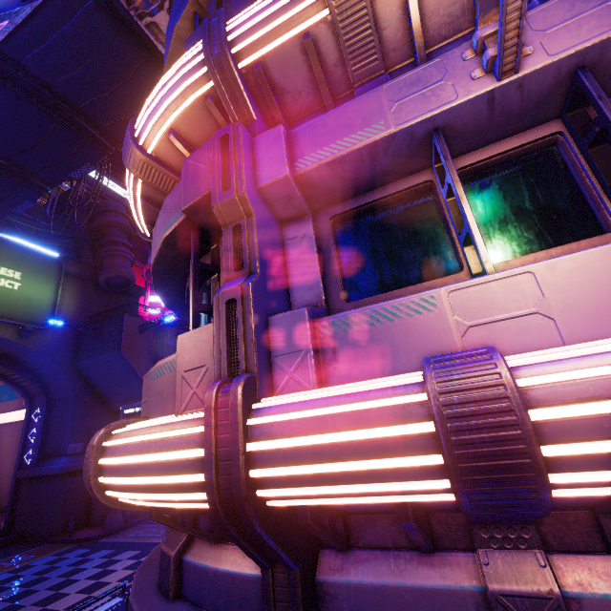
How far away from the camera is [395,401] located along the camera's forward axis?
1786 mm

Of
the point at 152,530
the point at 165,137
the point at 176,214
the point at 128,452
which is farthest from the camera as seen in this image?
the point at 152,530

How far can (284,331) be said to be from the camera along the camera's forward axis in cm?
270

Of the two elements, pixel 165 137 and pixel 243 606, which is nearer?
pixel 243 606

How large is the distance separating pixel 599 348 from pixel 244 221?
111 inches

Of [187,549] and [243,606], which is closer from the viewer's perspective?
[243,606]

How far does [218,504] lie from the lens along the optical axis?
2.02 metres

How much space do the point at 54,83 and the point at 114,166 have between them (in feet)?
152

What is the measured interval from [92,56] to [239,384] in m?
12.4

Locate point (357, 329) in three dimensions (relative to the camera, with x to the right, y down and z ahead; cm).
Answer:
(44, 21, 257)

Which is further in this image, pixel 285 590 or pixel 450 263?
pixel 450 263

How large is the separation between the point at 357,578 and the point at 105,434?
9.02 ft

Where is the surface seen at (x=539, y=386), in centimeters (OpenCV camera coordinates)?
(119, 41, 155)

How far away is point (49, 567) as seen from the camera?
1411 cm

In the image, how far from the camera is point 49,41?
8.83 m

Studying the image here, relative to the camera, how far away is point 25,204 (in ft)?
47.0

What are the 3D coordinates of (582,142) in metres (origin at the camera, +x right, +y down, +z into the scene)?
(2.45, -1.44, 2.70)

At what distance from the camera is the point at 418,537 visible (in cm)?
200

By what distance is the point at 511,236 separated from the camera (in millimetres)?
2953

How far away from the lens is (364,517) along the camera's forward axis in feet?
8.40

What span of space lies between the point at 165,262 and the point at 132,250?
26.2 meters

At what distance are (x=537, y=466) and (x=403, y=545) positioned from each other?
1544 mm

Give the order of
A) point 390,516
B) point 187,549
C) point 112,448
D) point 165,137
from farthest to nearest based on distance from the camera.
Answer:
point 165,137 > point 187,549 > point 112,448 > point 390,516
